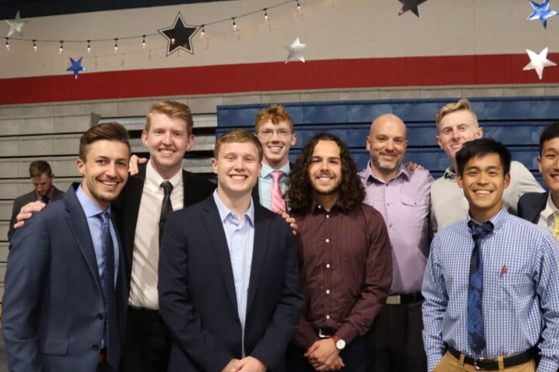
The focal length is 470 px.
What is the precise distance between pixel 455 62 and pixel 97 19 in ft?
16.7

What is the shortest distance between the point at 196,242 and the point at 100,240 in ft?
1.16

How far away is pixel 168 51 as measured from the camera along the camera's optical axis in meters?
6.63

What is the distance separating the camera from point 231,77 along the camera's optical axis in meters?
6.48

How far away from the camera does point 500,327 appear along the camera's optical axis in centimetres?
158

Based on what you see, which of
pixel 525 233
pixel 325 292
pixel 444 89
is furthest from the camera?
pixel 444 89

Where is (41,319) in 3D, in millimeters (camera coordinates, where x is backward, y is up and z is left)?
(-1624, -452, 802)

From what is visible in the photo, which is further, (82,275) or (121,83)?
(121,83)

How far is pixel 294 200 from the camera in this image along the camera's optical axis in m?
2.08

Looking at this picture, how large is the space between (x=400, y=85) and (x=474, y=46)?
1.05m

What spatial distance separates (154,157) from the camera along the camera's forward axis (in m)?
2.04

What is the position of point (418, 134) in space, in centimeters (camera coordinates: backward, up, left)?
(-565, 63, -171)

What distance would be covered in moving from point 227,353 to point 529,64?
5.65 m

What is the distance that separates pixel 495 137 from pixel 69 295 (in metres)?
5.23

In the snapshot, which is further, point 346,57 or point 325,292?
point 346,57

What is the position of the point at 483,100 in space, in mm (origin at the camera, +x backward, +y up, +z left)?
(-5566, 1038, -2490)

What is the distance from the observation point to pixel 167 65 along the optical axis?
21.9 feet

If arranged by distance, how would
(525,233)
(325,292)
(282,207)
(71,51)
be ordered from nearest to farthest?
1. (525,233)
2. (325,292)
3. (282,207)
4. (71,51)

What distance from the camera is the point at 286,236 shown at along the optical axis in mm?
1822

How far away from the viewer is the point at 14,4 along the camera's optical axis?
7.24 metres

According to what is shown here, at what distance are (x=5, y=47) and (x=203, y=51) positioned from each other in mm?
3075

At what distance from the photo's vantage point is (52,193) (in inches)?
190

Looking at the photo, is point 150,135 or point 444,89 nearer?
point 150,135
